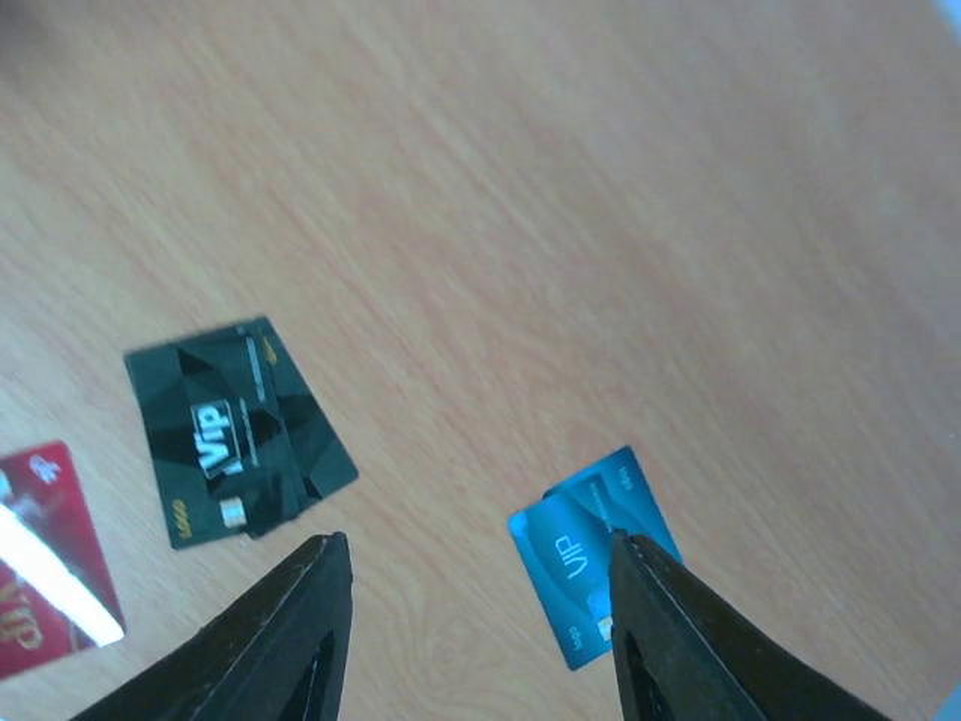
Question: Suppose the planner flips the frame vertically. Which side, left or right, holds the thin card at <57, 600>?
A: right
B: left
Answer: B

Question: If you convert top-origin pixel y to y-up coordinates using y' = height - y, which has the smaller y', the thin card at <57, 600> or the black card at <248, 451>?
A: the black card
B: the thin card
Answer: B

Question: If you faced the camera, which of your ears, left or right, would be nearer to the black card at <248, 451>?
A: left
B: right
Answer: B

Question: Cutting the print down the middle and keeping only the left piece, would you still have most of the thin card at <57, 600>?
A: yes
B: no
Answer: A

